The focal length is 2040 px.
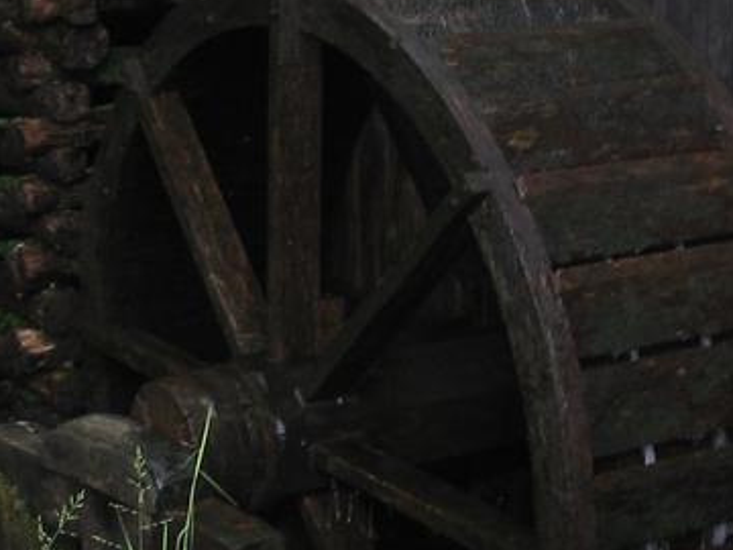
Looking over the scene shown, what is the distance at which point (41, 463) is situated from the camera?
6.72 m

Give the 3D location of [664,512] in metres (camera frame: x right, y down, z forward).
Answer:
(0.80, 0.64, 5.51)

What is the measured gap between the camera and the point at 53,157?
765 cm

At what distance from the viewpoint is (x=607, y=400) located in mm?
5431

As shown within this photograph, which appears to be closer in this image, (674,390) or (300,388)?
(674,390)

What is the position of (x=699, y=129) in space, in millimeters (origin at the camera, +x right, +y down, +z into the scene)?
(968, -423, 5903)

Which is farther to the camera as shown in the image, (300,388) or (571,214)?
(300,388)

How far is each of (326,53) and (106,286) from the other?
117 cm

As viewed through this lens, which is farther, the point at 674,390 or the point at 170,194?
the point at 170,194

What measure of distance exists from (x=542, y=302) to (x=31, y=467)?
217 cm

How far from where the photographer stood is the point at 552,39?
598 cm

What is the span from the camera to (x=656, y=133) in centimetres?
586

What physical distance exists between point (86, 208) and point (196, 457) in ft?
5.05

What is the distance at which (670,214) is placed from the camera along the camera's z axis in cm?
574

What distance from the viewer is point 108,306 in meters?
7.51

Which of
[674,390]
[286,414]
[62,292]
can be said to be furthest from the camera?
[62,292]

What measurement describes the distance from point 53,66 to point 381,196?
1354mm

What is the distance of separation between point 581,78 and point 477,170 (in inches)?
21.9

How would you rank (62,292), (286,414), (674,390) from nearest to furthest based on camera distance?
(674,390) → (286,414) → (62,292)

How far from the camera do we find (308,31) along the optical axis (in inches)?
245

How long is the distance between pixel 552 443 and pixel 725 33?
1568 mm

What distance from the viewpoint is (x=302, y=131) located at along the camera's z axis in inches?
255

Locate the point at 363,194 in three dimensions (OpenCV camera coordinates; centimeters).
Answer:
(-1, -32, 806)
